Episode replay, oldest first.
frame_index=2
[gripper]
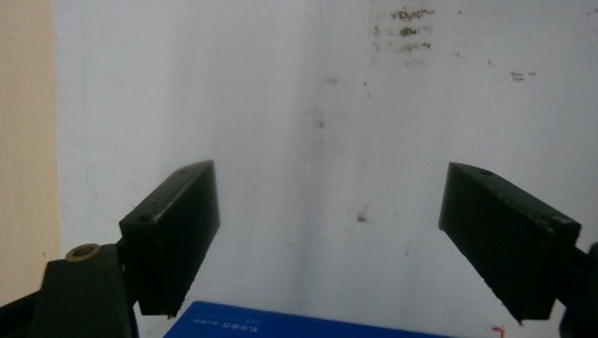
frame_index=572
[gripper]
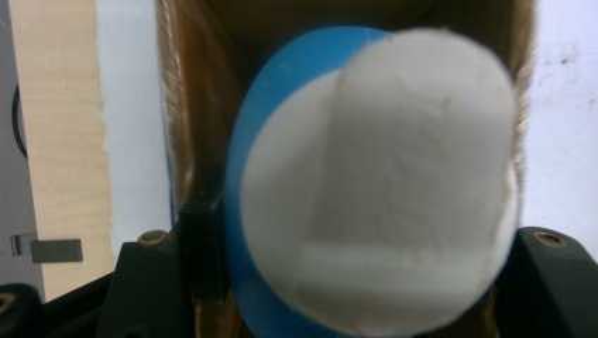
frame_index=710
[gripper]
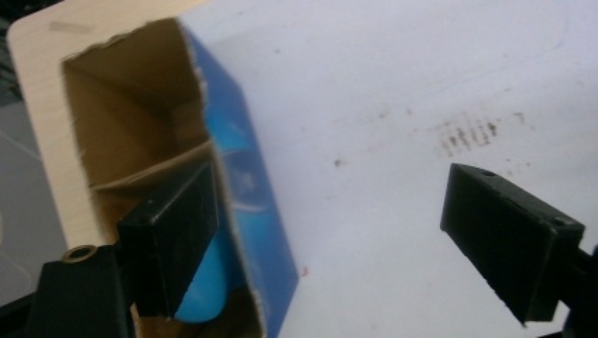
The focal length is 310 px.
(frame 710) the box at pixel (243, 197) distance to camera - 0.243 m
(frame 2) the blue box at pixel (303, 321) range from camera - 0.237 m
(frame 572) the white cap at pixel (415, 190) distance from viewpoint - 0.063 m
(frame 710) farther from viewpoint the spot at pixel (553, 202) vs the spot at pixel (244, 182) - the spot at pixel (553, 202)
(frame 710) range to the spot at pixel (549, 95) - 0.343 m
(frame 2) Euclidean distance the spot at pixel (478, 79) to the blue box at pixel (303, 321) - 0.218 m
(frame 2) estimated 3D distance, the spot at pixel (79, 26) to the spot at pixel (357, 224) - 0.259 m
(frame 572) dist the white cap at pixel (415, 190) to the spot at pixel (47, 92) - 0.315 m
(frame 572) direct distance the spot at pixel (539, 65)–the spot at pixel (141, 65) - 0.318 m
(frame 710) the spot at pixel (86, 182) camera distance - 0.215 m
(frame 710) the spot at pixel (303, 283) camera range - 0.366 m
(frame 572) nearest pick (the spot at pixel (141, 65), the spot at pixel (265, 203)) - the spot at pixel (265, 203)
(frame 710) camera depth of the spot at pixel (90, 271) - 0.061 m
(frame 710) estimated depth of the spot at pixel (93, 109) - 0.242 m
